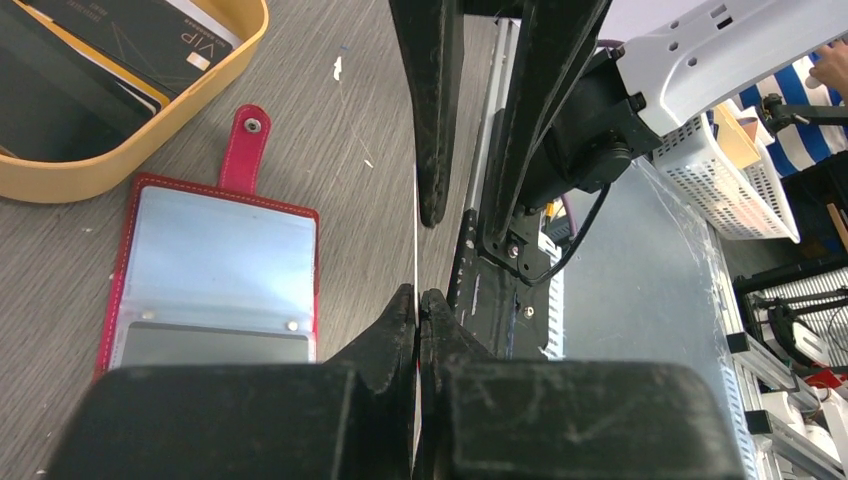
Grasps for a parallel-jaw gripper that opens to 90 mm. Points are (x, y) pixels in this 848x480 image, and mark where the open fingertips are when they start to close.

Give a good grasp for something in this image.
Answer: [[211, 138], [274, 154]]

